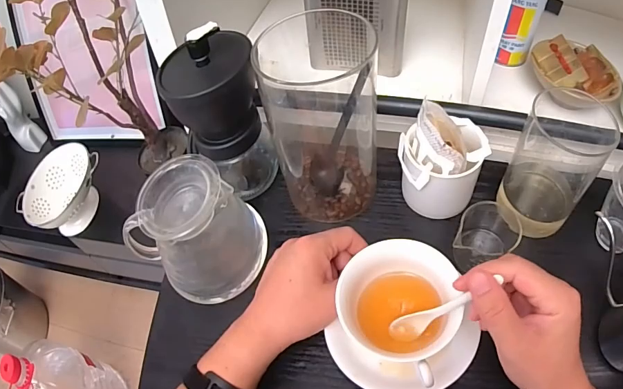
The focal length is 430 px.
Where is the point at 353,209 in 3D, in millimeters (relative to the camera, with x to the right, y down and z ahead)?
(45, 16, 454)

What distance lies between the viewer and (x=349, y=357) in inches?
14.15

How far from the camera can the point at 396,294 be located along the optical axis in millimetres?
345

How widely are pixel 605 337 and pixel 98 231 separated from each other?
1089 millimetres

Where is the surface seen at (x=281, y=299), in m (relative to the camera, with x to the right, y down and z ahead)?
(-0.027, 0.086, 0.351)

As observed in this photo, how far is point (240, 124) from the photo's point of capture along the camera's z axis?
41.8 centimetres

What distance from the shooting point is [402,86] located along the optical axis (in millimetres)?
531

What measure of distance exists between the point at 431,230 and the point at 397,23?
0.815 feet

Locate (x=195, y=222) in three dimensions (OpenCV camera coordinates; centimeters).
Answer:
(-10.1, 2.1, 35.6)

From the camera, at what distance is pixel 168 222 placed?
387 mm

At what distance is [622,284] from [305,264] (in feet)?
1.105

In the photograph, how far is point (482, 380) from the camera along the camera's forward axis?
34.4 cm

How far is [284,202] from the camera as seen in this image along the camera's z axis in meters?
0.484

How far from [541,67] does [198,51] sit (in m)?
0.409

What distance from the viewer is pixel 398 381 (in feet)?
1.109

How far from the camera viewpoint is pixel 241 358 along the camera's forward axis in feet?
1.080
